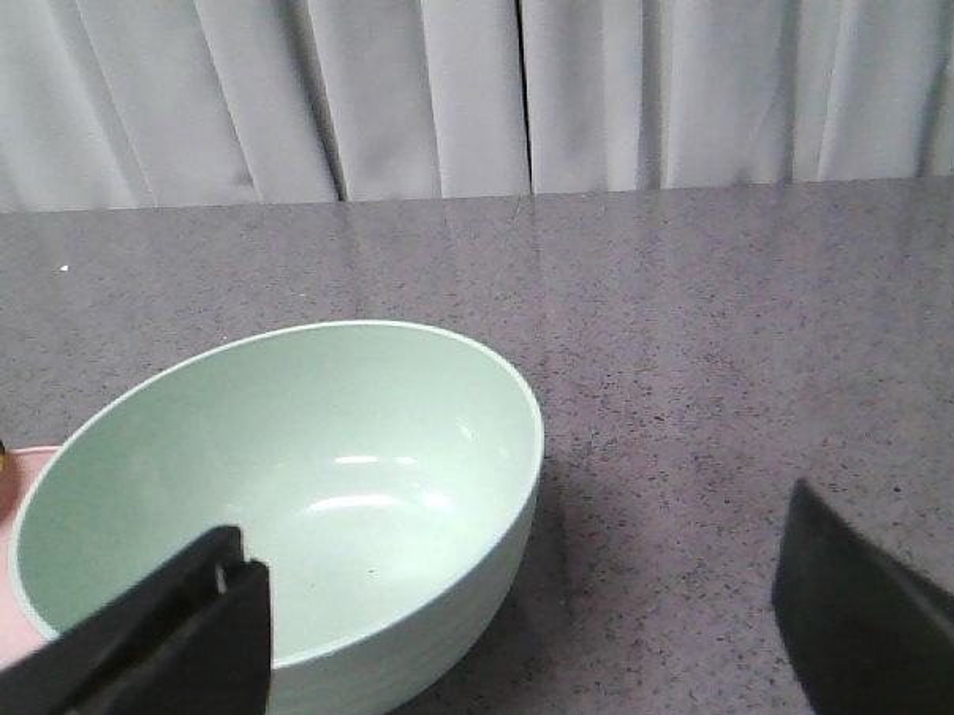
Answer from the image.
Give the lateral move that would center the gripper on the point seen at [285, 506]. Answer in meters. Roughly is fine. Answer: 0.11 left
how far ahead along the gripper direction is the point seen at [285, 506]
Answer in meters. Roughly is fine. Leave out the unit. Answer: 0.24
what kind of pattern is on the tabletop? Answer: fine dark speckles
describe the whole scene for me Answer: A pale green, glossy oval bowl sits on a speckled dark grey-purple surface, with part of something pink behind it on the left. Light grey pleated fabric hangs along the back. Two dark, blurry gripper fingers come in at the bottom left and right corners.
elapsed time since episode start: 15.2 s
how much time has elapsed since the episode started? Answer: 15.2 s
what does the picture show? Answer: A gripper's view of a pale green bowl on a speckled surface, with a grey curtain behind and a bit of a pink item at the left edge.
